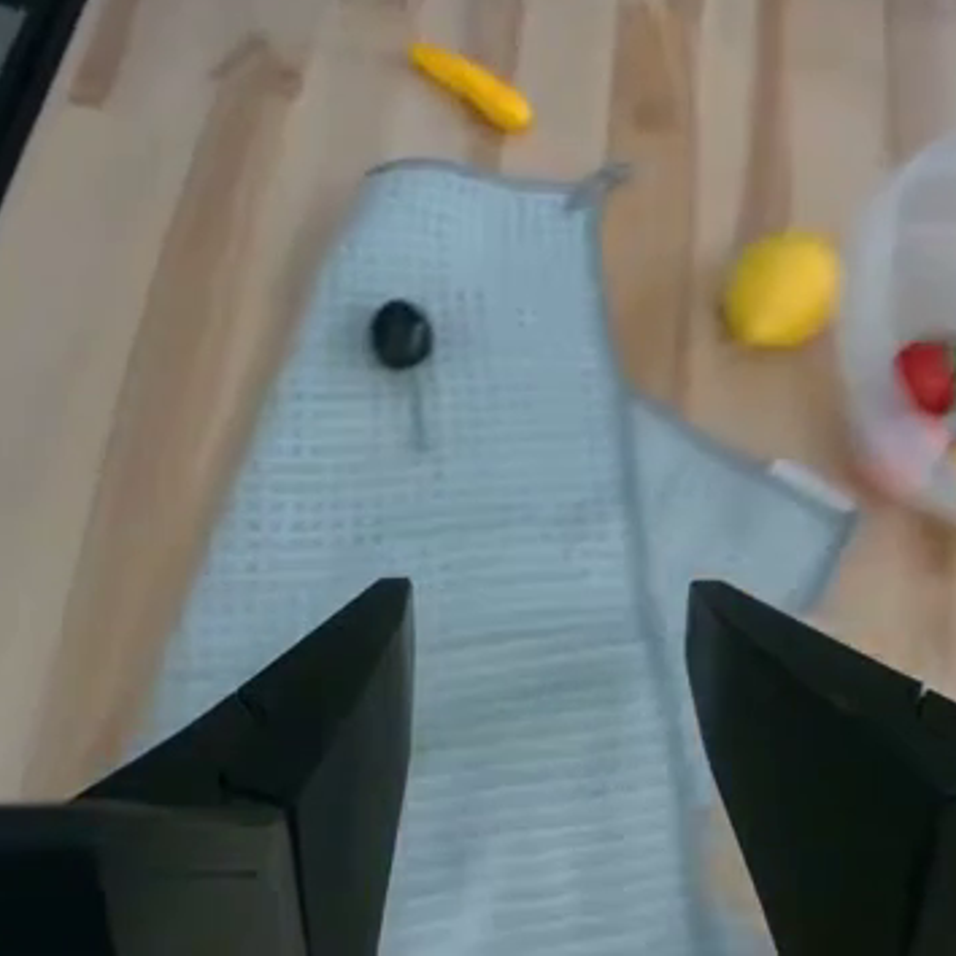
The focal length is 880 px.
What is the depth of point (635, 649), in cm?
29.9
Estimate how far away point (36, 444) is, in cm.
29.8
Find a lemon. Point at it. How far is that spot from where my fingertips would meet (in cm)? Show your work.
Where the fingertips would meet: at (576, 617), depth ≈ 10.9 cm
Lemon: at (784, 282), depth ≈ 32.8 cm
Forward = object depth - fingertip depth = 32.8 - 10.9 = 21.9 cm
Right of the fingertips ≈ 9.9 cm
Down from the fingertips ≈ -8.8 cm
Straight-line distance = √(forward² + right² + down²) = √(21.9² + 9.9² + (-8.8)²) = 25.6 cm
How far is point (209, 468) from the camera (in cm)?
30.4
